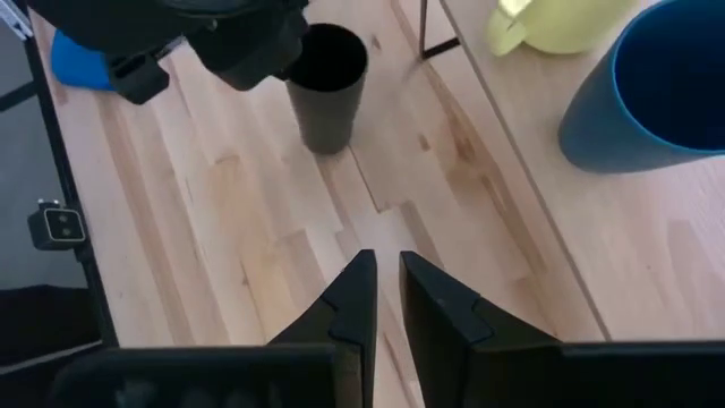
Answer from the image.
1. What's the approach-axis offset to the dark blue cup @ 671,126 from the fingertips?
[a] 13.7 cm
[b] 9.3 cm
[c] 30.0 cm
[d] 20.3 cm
a
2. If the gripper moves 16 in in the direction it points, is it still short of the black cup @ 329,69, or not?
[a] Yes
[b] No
b
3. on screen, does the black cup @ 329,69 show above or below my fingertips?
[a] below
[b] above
b
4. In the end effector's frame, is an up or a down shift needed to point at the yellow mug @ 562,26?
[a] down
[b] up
b
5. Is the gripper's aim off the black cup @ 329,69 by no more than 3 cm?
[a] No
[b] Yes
a
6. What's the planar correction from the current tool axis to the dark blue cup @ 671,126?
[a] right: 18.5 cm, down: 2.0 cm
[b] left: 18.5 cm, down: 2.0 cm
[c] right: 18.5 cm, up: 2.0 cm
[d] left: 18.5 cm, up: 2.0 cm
c
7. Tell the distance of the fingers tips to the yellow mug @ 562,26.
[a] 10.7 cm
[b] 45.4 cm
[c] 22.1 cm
c
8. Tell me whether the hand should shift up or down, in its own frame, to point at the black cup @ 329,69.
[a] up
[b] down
a
